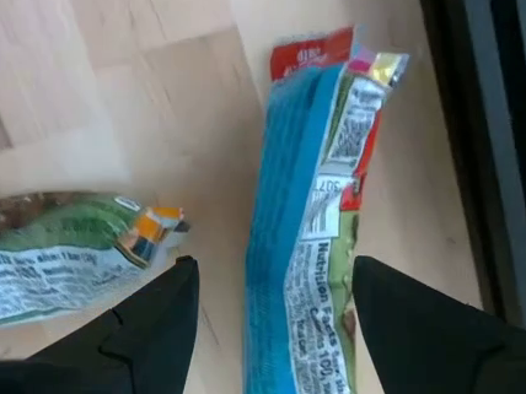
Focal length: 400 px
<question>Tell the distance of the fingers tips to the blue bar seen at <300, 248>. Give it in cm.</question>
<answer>1.1 centimetres.</answer>
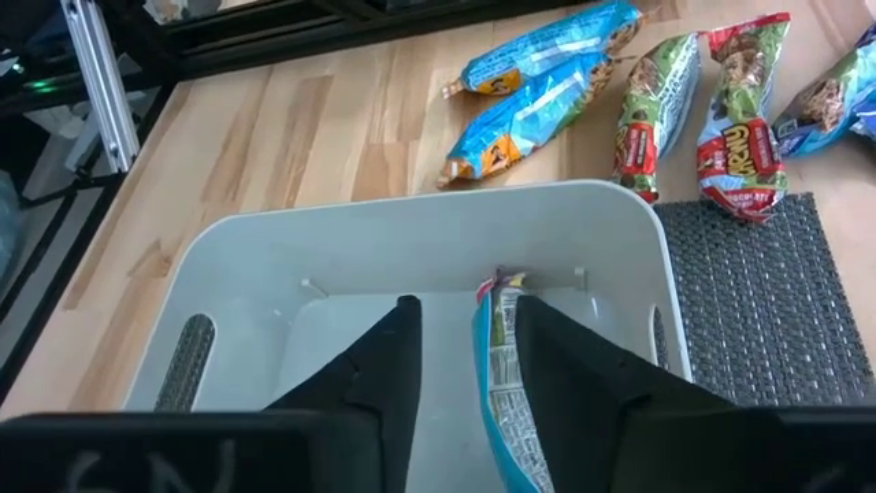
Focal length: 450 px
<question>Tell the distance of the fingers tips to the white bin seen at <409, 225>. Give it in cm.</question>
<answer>8.6 centimetres.</answer>
